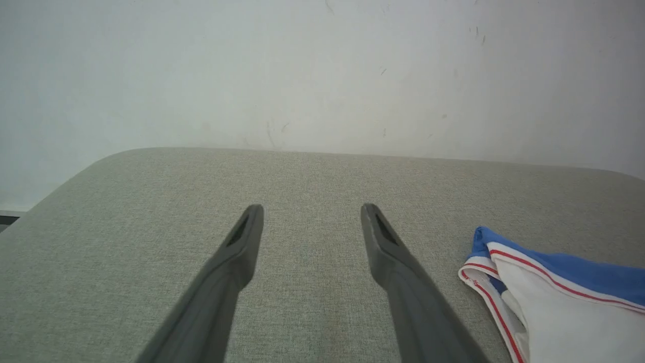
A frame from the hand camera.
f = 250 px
closer: the scuffed white wall at column 303, row 64 or the point at column 428, row 207 ... the point at column 428, row 207
distance camera to the point at column 198, row 107 ... 54.8 centimetres
lens-to-point at column 109, row 43 distance ... 47.3 centimetres
the point at column 251, row 121 depth estimate ... 56.8 centimetres
the point at column 109, row 43 distance from the scuffed white wall at column 303, row 64 ... 38.7 centimetres
the point at column 65, row 178 distance from the point at column 196, row 103 ... 46.7 centimetres
